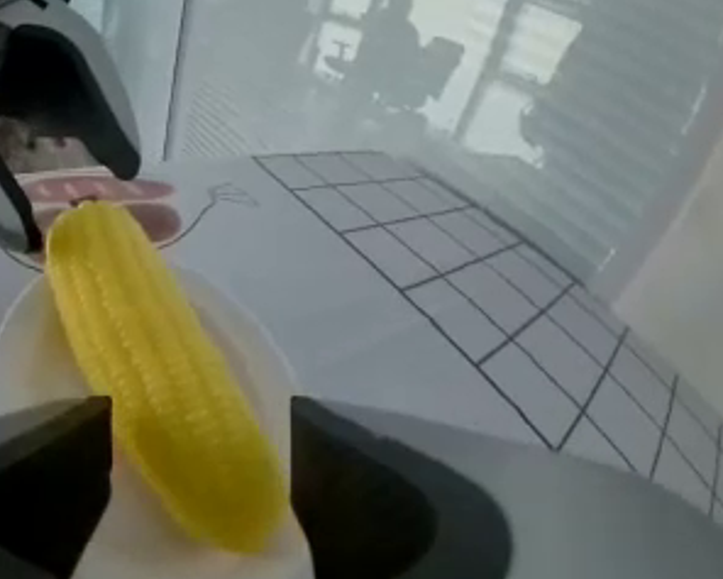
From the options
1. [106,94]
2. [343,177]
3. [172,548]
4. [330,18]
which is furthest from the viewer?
[330,18]

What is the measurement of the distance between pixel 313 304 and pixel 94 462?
0.161 m

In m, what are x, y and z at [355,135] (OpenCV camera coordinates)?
(0.001, -0.229, 0.543)

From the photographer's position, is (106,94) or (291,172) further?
(291,172)

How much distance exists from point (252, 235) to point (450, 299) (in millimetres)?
148

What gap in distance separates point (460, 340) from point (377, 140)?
362 millimetres

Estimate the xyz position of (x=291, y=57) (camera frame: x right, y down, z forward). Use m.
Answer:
(-0.095, -0.405, 0.568)

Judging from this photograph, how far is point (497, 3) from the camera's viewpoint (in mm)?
358

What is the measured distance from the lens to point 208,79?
29.40 inches

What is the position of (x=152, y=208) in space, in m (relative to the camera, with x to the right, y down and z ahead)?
(-0.142, -0.055, 0.223)

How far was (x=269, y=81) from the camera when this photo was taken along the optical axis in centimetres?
62.1

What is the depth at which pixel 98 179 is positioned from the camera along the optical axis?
0.711ft

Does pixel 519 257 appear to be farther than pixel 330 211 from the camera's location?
Yes

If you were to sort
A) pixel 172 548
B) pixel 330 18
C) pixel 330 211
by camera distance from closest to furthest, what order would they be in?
pixel 172 548
pixel 330 211
pixel 330 18

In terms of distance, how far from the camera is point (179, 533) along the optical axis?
0.349ft

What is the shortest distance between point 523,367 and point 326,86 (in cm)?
49.3

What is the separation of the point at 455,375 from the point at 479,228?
0.703 ft

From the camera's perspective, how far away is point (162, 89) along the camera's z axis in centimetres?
92.2

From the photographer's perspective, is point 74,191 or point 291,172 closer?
point 74,191

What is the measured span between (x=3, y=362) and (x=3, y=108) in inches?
6.26

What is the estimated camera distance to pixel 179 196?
24.4 centimetres

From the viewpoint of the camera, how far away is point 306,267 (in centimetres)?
24.7

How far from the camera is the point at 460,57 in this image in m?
0.409
